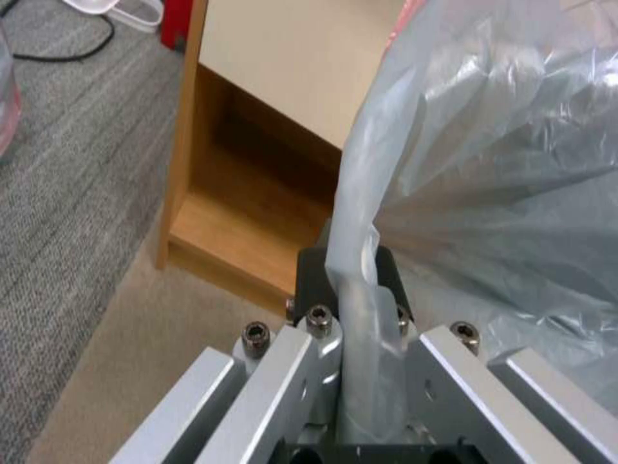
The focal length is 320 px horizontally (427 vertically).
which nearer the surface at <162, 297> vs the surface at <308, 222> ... surface at <162, 297>
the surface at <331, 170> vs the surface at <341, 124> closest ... surface at <341, 124>
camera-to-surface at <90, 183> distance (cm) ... 51
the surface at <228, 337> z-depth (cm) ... 48
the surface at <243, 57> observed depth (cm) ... 31
